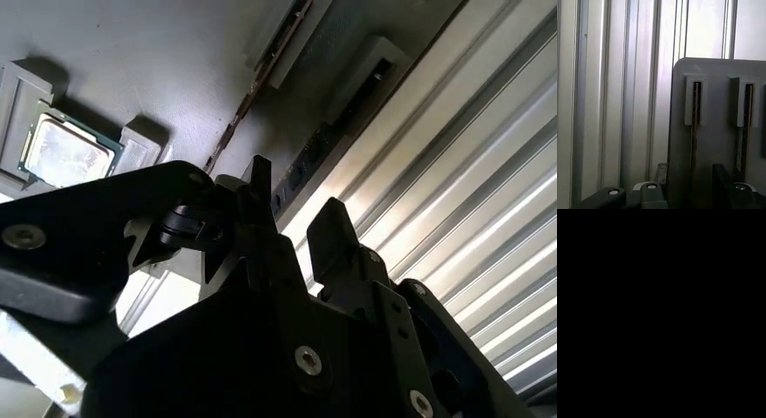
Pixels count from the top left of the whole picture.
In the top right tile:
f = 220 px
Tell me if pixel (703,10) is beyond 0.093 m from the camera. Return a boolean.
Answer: True
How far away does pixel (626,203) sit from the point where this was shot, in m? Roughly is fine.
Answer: 0.10 m.
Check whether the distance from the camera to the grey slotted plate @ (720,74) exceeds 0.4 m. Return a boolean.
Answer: False
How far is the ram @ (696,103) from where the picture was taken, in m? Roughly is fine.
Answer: 0.16 m.
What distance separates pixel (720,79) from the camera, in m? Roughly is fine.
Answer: 0.17 m.
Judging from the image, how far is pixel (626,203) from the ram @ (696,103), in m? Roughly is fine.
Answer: 0.08 m.
